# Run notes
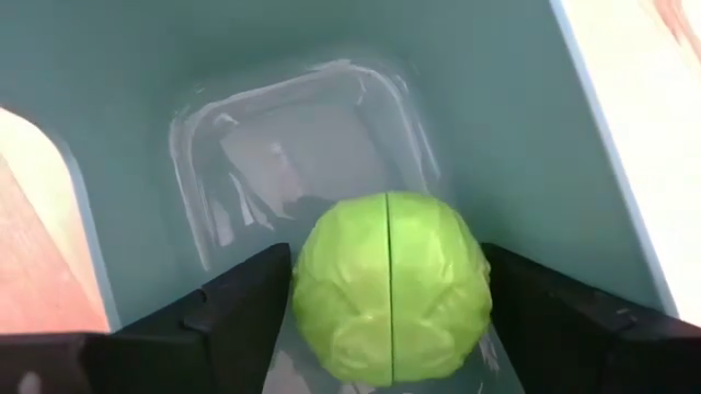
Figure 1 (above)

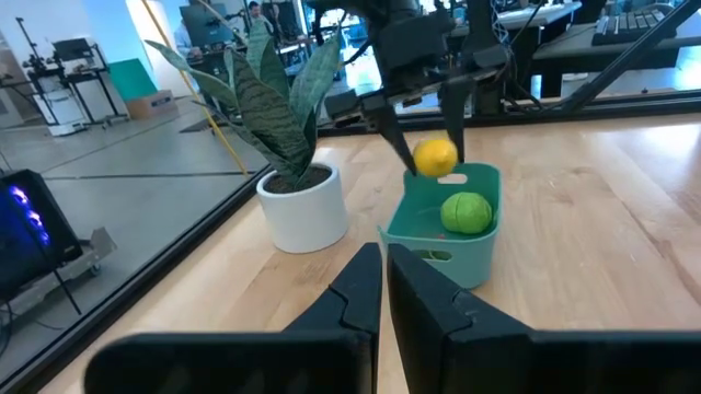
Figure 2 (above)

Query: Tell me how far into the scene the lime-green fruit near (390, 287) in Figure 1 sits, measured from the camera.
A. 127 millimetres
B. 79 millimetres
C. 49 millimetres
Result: B. 79 millimetres
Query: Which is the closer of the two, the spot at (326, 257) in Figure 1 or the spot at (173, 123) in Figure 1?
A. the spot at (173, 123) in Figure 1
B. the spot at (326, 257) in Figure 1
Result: B. the spot at (326, 257) in Figure 1
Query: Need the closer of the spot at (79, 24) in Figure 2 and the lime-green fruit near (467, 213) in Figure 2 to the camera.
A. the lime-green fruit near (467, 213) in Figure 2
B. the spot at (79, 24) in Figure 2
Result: A. the lime-green fruit near (467, 213) in Figure 2
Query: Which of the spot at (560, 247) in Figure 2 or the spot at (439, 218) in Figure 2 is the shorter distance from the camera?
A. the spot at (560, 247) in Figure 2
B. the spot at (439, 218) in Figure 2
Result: A. the spot at (560, 247) in Figure 2
